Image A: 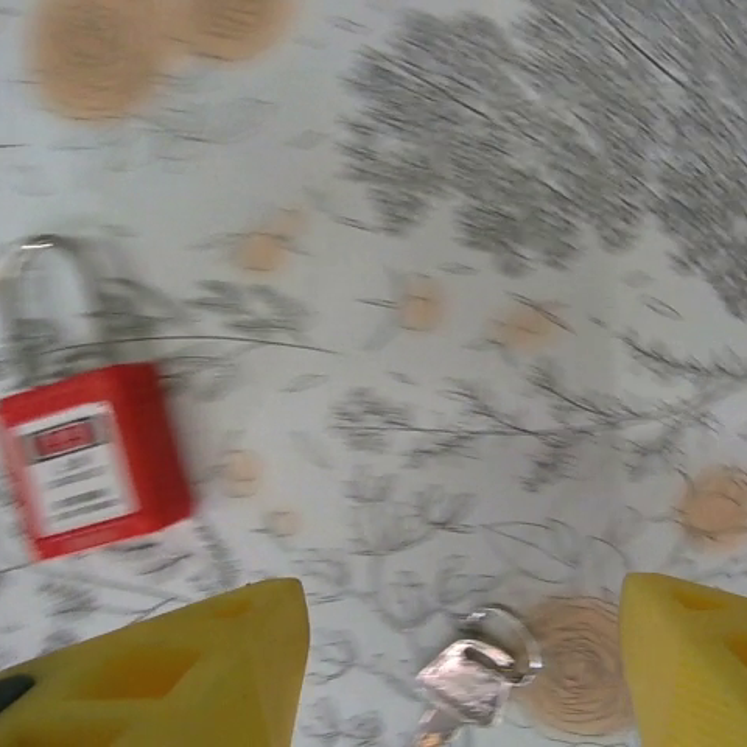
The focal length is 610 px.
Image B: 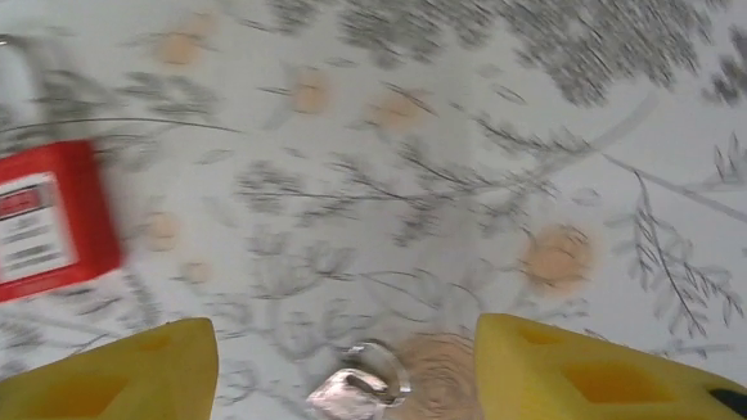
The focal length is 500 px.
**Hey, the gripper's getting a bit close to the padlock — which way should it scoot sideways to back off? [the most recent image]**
right

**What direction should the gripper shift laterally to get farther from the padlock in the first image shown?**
right

